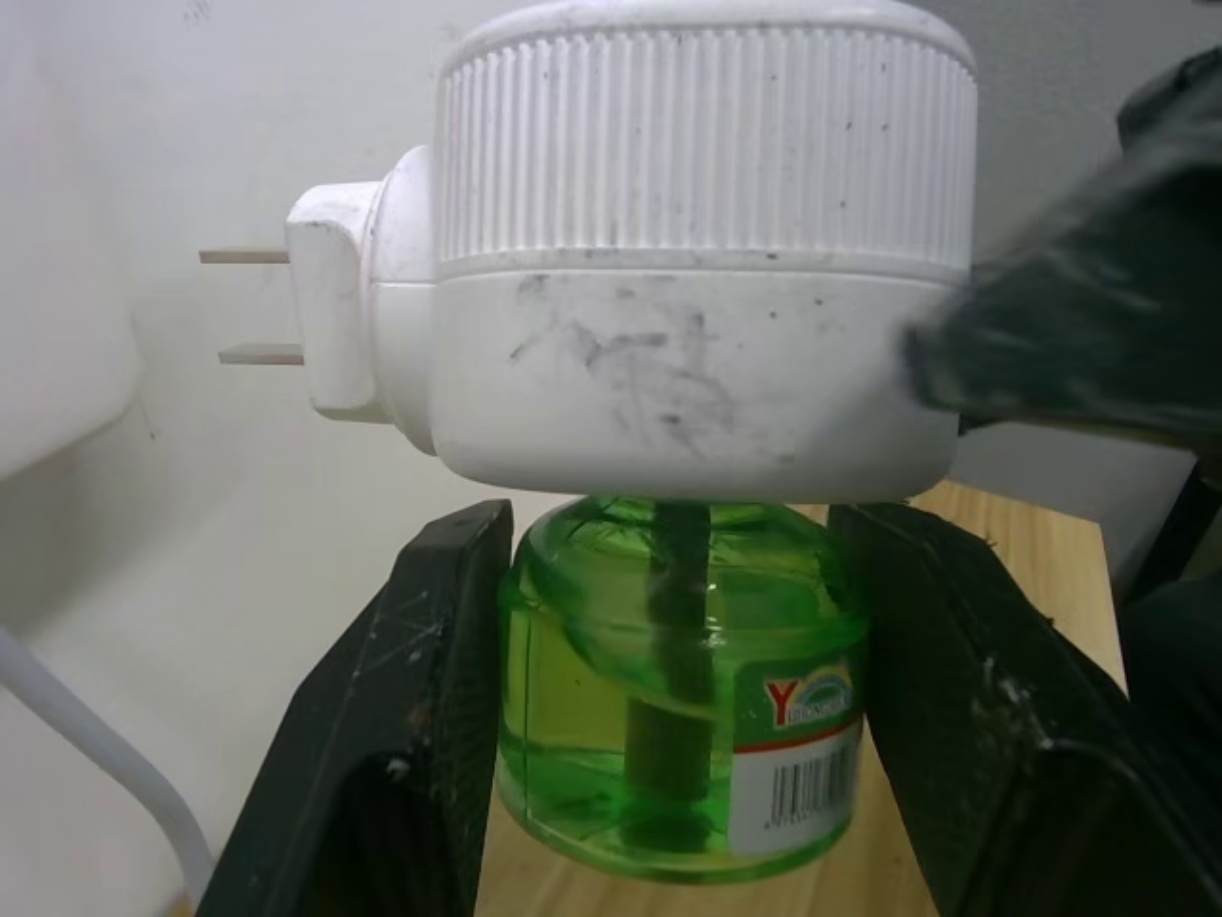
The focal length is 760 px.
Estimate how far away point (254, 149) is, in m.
0.209
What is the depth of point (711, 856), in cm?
7.2
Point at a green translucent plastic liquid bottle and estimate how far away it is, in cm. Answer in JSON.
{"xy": [684, 639], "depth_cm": 6.9}
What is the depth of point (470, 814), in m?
0.070
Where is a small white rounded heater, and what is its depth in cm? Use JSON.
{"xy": [659, 249], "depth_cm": 5.7}
